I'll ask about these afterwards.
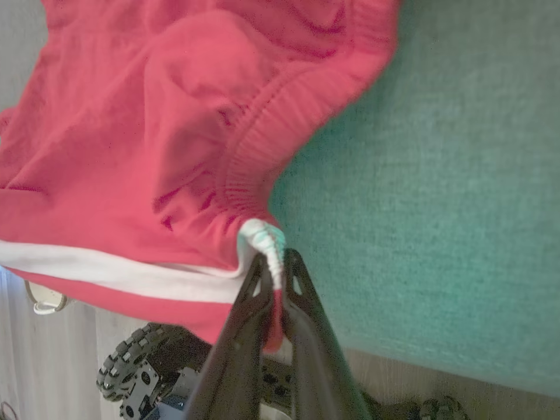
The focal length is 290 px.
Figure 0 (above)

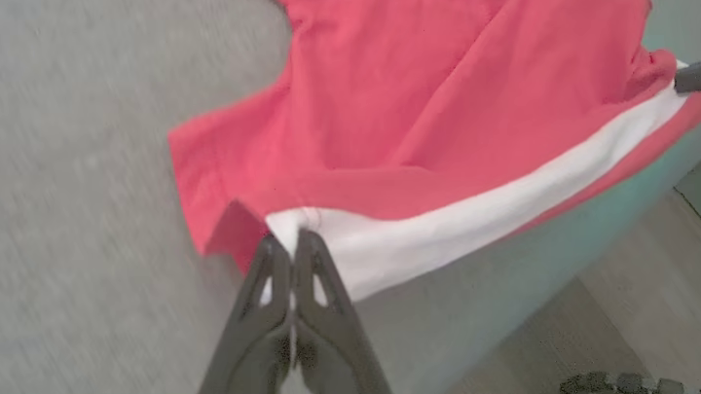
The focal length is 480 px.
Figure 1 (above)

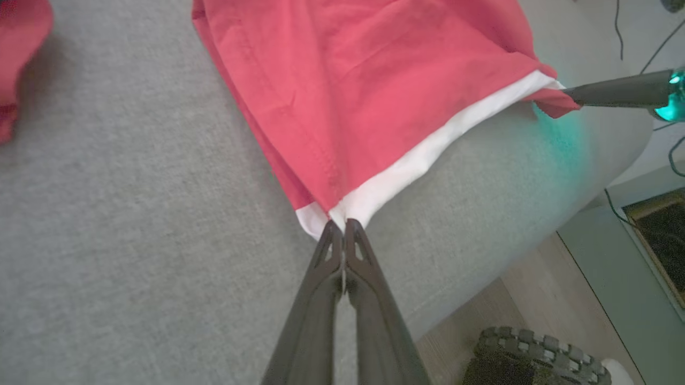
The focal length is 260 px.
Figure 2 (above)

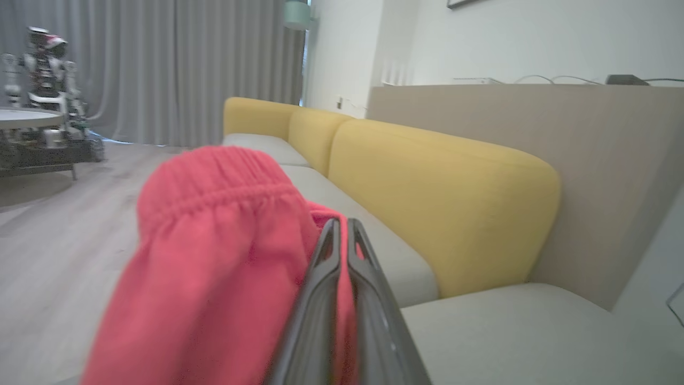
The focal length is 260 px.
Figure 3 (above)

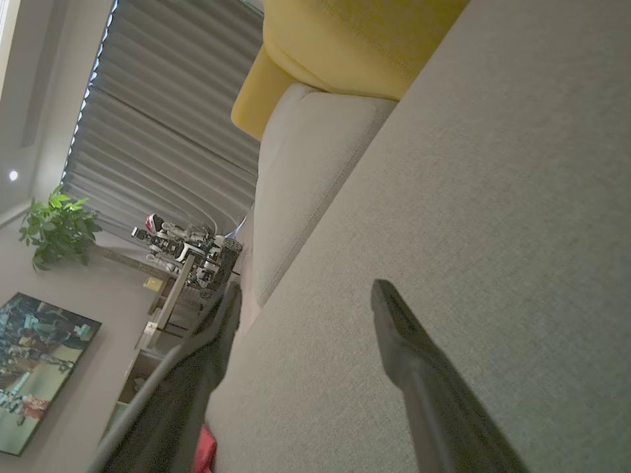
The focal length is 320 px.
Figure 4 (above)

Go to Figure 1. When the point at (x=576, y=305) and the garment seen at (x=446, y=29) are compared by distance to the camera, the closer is the garment seen at (x=446, y=29).
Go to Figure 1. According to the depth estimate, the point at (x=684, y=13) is thirty-six centimetres from the camera.
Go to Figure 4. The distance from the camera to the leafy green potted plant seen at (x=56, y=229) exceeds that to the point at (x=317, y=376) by two hundred forty-four centimetres.
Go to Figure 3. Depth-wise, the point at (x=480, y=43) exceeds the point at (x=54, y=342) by sixty-three centimetres.
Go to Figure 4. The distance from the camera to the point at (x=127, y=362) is two hundred forty-five centimetres.
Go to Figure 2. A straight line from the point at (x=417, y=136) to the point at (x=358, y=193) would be five centimetres long.
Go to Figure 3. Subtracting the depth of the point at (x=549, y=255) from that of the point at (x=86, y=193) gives seventy-three centimetres.
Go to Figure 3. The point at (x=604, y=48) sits eighty-four centimetres from the camera.
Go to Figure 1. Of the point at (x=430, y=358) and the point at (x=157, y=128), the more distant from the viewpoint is the point at (x=430, y=358).
